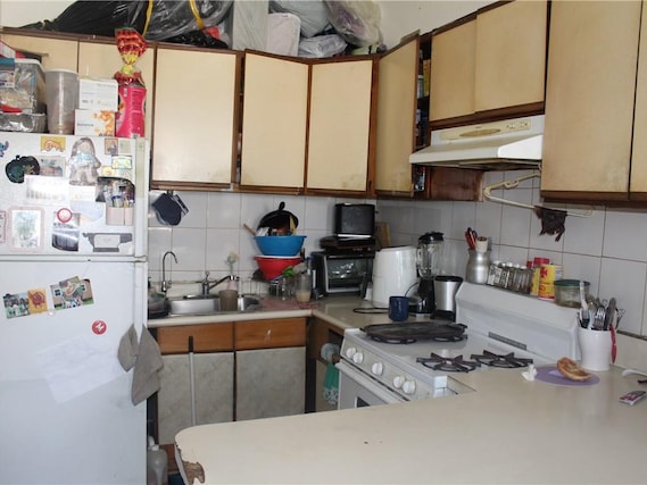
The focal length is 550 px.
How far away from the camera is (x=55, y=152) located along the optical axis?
203 cm

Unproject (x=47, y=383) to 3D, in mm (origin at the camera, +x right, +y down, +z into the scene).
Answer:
(-1058, 540, 2063)

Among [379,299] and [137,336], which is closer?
[137,336]

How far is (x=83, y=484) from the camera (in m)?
2.14

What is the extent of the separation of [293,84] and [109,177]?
46.9 inches

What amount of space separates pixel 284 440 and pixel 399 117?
183 cm

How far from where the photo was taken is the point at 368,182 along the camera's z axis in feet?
9.60

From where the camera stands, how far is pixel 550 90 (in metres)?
1.73

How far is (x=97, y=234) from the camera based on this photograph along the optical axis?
2.09 m

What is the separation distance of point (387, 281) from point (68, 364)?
149 cm

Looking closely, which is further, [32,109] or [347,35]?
[347,35]

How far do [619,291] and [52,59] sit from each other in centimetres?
254

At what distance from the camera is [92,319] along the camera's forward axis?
6.93 feet

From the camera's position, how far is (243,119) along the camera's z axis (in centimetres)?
278

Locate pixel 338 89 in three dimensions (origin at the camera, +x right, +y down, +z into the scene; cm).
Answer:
(8, -82, 291)

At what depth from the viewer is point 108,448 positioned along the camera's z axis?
2.17 m

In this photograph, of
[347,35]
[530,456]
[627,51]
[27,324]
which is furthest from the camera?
[347,35]

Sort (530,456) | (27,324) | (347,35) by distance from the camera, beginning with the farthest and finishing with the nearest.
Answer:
1. (347,35)
2. (27,324)
3. (530,456)

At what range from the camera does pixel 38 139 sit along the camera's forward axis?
2.01 metres

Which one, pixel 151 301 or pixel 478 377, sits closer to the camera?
pixel 478 377

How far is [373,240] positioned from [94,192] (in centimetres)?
161

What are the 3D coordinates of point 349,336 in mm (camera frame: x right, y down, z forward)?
(108, 394, 2281)

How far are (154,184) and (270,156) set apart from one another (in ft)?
1.99
